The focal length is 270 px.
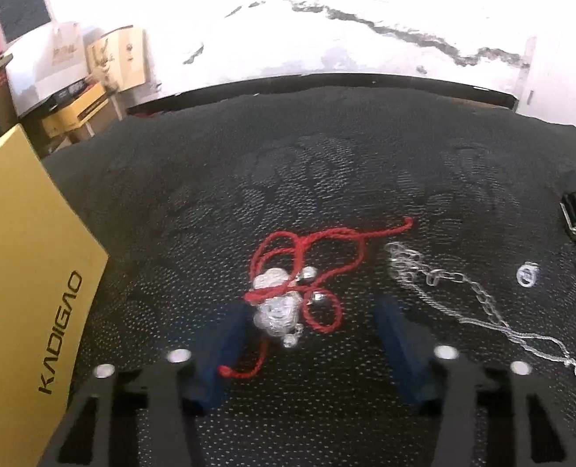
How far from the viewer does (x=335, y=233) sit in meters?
0.149

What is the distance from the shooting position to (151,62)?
43.62 inches

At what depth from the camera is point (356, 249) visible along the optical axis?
14.2 centimetres

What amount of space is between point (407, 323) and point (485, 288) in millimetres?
65

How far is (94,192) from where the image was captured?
0.207m

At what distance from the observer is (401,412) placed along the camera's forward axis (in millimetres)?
88

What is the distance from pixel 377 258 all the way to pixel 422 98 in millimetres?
243

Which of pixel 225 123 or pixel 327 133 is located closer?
pixel 327 133

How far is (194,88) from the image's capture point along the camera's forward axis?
1271 millimetres

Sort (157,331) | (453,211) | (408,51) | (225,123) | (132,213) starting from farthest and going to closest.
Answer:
(408,51)
(225,123)
(132,213)
(453,211)
(157,331)

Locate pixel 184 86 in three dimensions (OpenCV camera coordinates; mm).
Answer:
(-586, -803, 1254)

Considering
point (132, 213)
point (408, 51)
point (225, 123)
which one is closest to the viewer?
point (132, 213)

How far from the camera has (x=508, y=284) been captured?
0.115 meters

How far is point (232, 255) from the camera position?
147 mm

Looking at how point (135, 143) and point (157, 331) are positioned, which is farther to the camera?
point (135, 143)

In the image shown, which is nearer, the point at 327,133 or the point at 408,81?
the point at 327,133

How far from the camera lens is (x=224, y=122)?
0.814 ft

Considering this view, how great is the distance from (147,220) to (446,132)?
267 millimetres

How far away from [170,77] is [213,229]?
1.468m

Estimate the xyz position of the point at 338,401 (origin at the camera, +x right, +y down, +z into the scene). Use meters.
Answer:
(0.020, 0.070, 0.096)

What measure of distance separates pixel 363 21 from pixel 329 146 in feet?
4.273

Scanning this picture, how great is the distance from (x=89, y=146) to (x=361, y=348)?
0.388 m

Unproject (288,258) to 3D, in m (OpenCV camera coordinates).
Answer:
(0.000, 0.013, 0.142)
